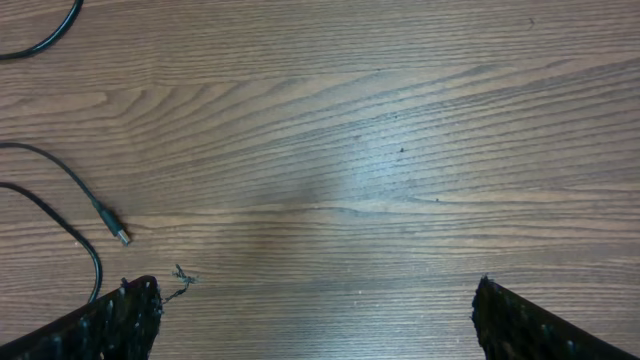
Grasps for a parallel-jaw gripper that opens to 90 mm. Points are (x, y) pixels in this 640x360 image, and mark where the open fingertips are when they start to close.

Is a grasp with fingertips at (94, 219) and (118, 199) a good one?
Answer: Yes

